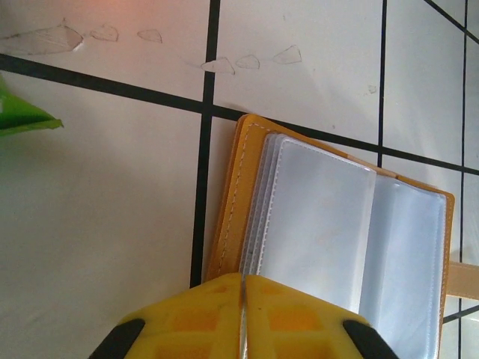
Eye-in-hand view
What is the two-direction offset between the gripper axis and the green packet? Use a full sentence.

The lateral and vertical move bringing the gripper in line with the green packet is 1.9 inches to the left and 2.3 inches up.

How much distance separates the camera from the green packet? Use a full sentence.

Looking through the camera, the green packet is about 2.4 inches away.

